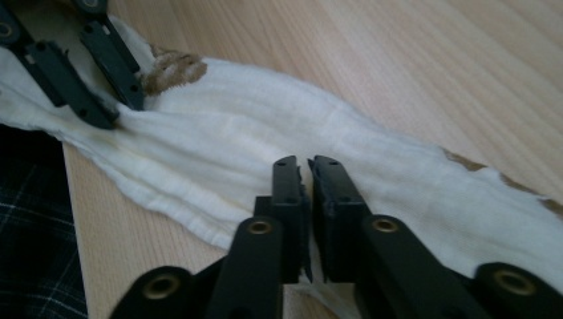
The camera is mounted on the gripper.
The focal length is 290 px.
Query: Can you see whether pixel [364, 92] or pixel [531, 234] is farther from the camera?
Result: Pixel [364, 92]
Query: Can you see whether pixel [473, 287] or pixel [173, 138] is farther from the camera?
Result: Pixel [173, 138]
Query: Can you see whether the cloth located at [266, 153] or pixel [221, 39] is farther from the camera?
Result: Pixel [221, 39]
